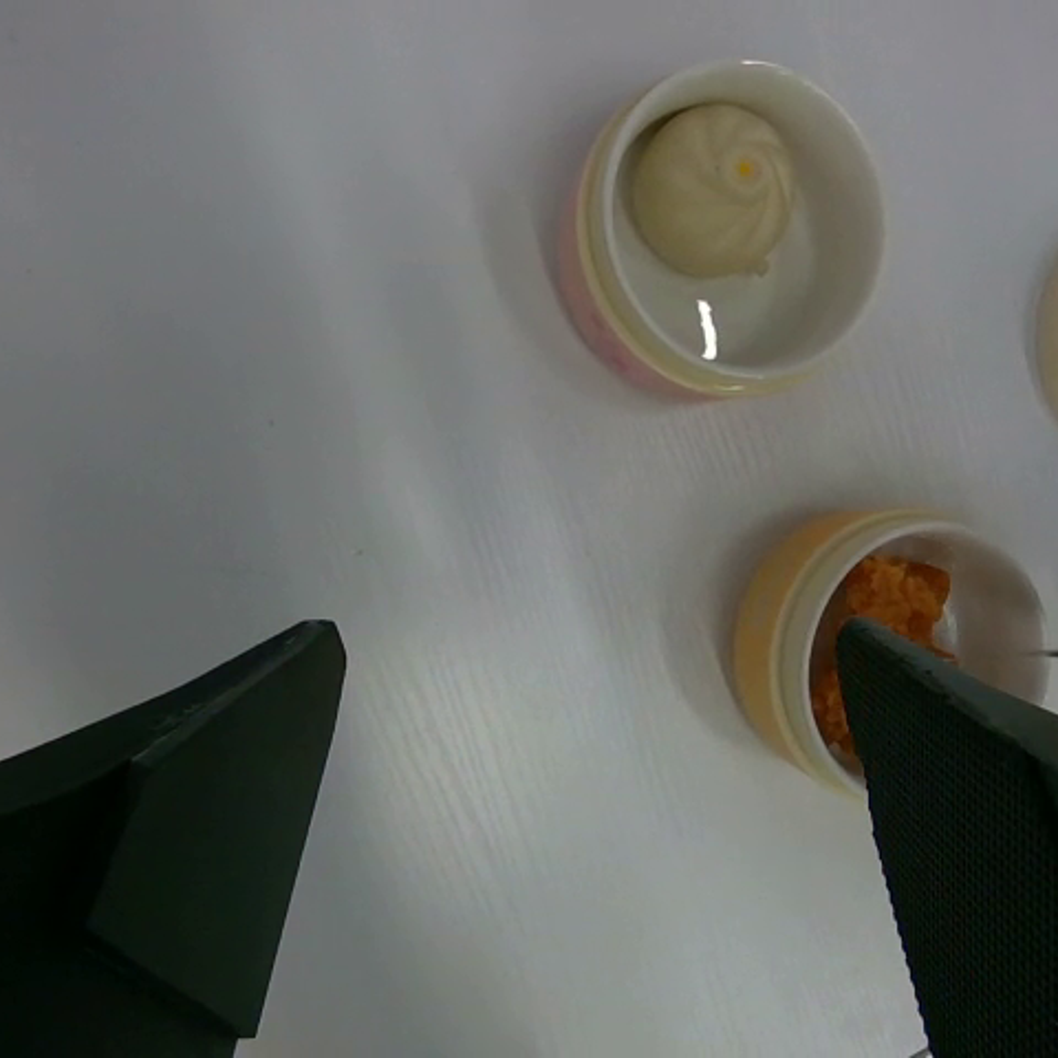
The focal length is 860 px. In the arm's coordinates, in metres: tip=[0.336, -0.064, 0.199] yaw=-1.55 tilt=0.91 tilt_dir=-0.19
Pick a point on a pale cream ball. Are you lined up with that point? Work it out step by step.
Pale cream ball: at (708, 188)
Spot straight below the gripper: (460, 587)
Offset right in the image ~ 0.079 m
Offset up in the image ~ 0.138 m
Image right, in the arm's axes = (cos(yaw), sin(yaw)) = (cos(-1.55), sin(-1.55)) = (0.021, -1.000)
Image up, in the arm's axes = (-sin(yaw), cos(yaw)) = (1.000, 0.021)
Move = offset right * image right + offset up * image up = 0.079 * (0.021, -1.000) + 0.138 * (1.000, 0.021) = (0.140, -0.076) m
Goal = tip + move = (0.336, -0.064) + (0.140, -0.076) = (0.476, -0.140) m
Length of the move = sqrt(0.140**2 + (-0.076)**2) = 0.159 m
Lined up (within 0.02 m)? 0.159 >= 0.02, so no
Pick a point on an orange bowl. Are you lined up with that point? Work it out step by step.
Orange bowl: at (768, 640)
Spot straight below the gripper: (460, 587)
Offset right in the image ~ 0.112 m
Offset up in the image ~ -0.019 m
Image right, in the arm's axes = (cos(yaw), sin(yaw)) = (cos(-1.55), sin(-1.55)) = (0.021, -1.000)
Image up, in the arm's axes = (-sin(yaw), cos(yaw)) = (1.000, 0.021)
Move = offset right * image right + offset up * image up = 0.112 * (0.021, -1.000) + (-0.019) * (1.000, 0.021) = (-0.017, -0.112) m
Goal = tip + move = (0.336, -0.064) + (-0.017, -0.112) = (0.319, -0.176) m
Length of the move = sqrt((-0.017)**2 + (-0.112)**2) = 0.113 m
Lined up (within 0.02 m)? 0.113 >= 0.02, so no
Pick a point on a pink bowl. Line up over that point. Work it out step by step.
Pink bowl: at (840, 243)
Spot straight below the gripper: (460, 587)
Offset right in the image ~ 0.139 m
Offset up in the image ~ 0.130 m
Image right, in the arm's axes = (cos(yaw), sin(yaw)) = (cos(-1.55), sin(-1.55)) = (0.021, -1.000)
Image up, in the arm's axes = (-sin(yaw), cos(yaw)) = (1.000, 0.021)
Move = offset right * image right + offset up * image up = 0.139 * (0.021, -1.000) + 0.130 * (1.000, 0.021) = (0.133, -0.136) m
Goal = tip + move = (0.336, -0.064) + (0.133, -0.136) = (0.469, -0.200) m
Length of the move = sqrt(0.133**2 + (-0.136)**2) = 0.190 m
Lined up to begin with (within 0.02 m)? 0.190 >= 0.02, so no
